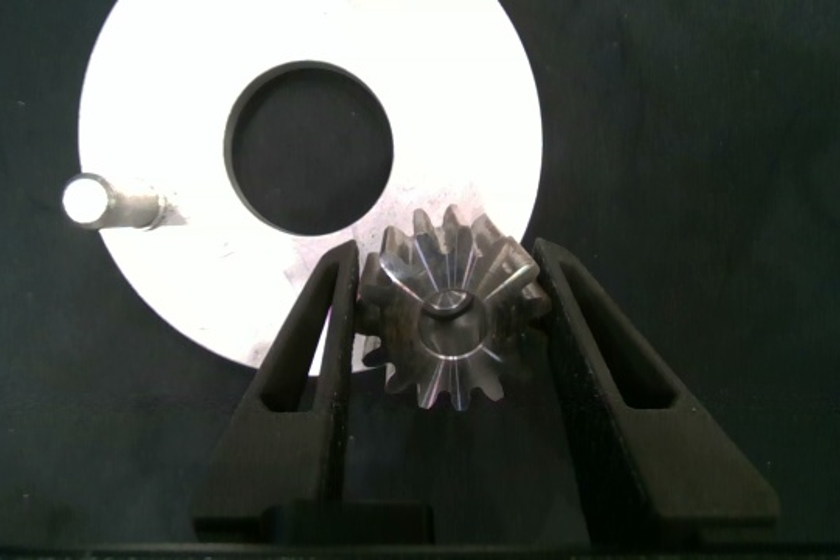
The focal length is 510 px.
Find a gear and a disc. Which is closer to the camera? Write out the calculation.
Gear: pixel (455, 297), depth ≈ 10.3 cm
Disc: pixel (184, 56), depth ≈ 14.8 cm
Comparison: 10.3 < 14.8
Closer to the camera: gear
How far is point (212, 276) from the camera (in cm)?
15.6
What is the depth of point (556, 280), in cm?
10.1
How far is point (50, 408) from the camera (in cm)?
17.0
